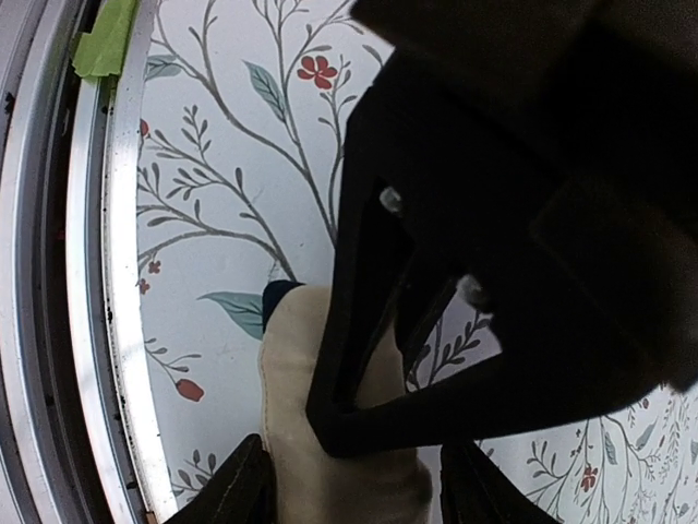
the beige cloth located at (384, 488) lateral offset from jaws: 0.007 m right
